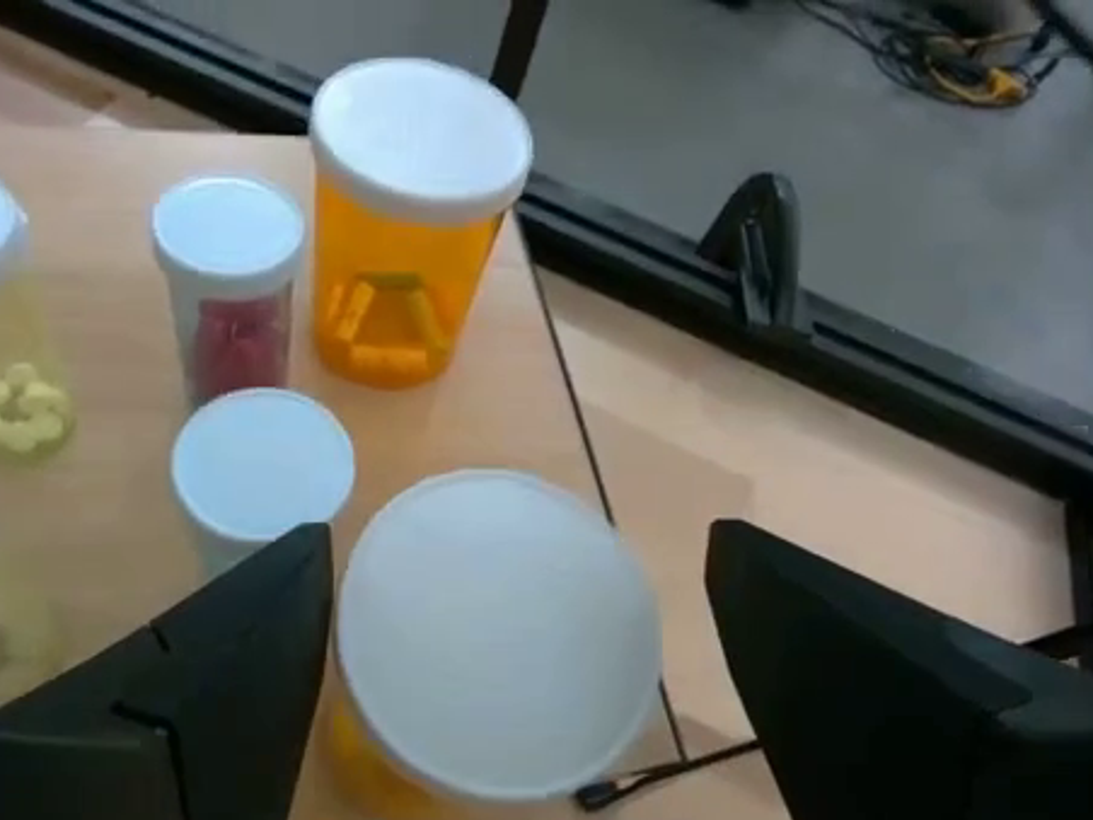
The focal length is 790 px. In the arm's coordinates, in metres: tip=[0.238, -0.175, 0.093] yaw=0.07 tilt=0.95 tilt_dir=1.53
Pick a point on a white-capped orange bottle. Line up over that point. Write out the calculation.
White-capped orange bottle: pixel (482, 642)
Spot straight below the gripper: (537, 563)
Gap right in the image: about -0.008 m
Gap up in the image: about -0.011 m
Image right, in the arm's axes = (cos(yaw), sin(yaw)) = (cos(0.07), sin(0.07)) = (0.998, 0.070)
Image up, in the arm's axes = (-sin(yaw), cos(yaw)) = (-0.070, 0.998)
Move = gap right * image right + gap up * image up = -0.008 * (0.998, 0.070) + (-0.011) * (-0.070, 0.998) = (-0.007, -0.012) m
Goal = tip + move = (0.238, -0.175) + (-0.007, -0.012) = (0.231, -0.187) m
Distance to move = sqrt((-0.007)^2 + (-0.012)^2) = 0.014 m
Lined up before moving (within 0.02 m)? 0.014 < 0.02, so yes
